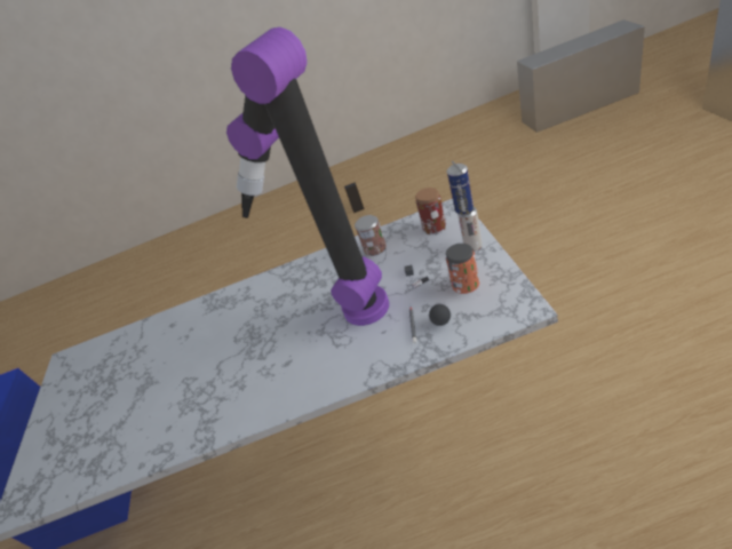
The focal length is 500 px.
[INFO] real distance the ball near column 439, row 315 to the surface at column 342, row 454: 1.0 metres
[INFO] distance between the can near column 470, row 230 and the surface at column 348, row 397: 0.6 metres
[INFO] the can near column 470, row 230 z distance from camera: 1.4 metres
[INFO] depth to the ball near column 439, row 315: 1.2 metres
[INFO] the surface at column 347, row 239 depth from viewpoint: 1.2 metres
[INFO] camera range to the surface at column 348, row 397: 1.2 metres
